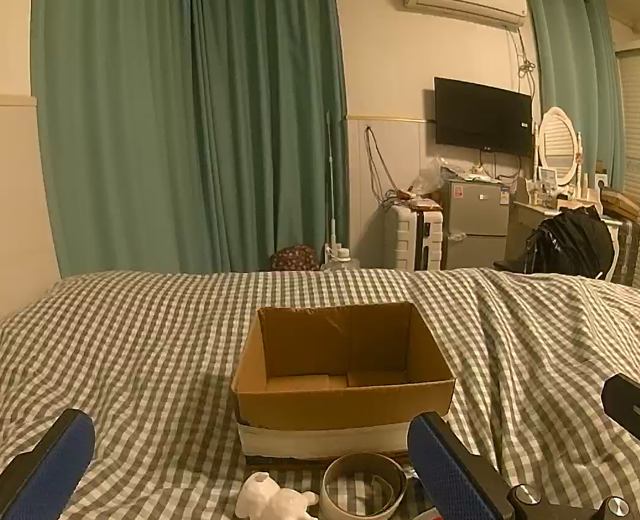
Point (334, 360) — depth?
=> 49.6 cm
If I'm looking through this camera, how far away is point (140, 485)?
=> 28.7 cm
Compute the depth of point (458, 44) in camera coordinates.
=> 184.0 cm
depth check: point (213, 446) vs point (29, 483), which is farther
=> point (213, 446)
